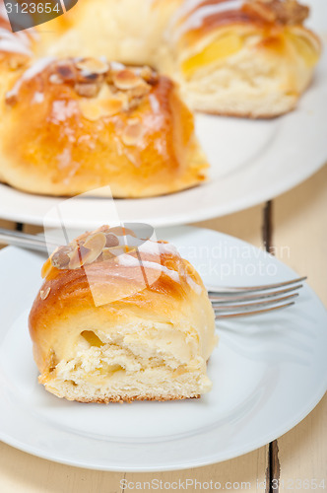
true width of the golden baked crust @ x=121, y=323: 3.0 inches.
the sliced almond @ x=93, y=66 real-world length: 0.7 inches.
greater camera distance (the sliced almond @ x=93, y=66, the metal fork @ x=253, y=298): The sliced almond.
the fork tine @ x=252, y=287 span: 1.8 inches.
